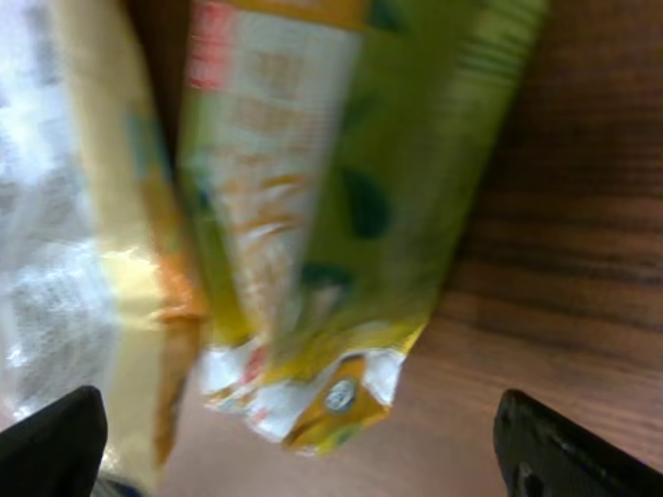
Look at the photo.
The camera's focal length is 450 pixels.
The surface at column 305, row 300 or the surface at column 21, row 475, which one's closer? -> The surface at column 21, row 475
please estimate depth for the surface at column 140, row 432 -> About 16.9 cm
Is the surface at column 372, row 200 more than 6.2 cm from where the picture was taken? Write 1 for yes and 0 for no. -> 1
